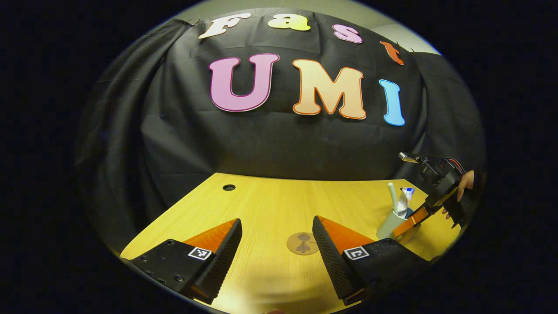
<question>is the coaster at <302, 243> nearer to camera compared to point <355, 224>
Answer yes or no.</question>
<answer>yes</answer>
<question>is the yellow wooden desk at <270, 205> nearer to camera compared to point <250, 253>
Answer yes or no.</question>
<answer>no</answer>
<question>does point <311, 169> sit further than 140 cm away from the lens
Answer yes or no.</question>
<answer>no</answer>
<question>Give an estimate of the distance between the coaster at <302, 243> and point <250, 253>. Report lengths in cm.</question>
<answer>11.9</answer>
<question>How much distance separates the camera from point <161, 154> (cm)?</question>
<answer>51.7</answer>
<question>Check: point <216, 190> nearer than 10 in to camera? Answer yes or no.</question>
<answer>no</answer>
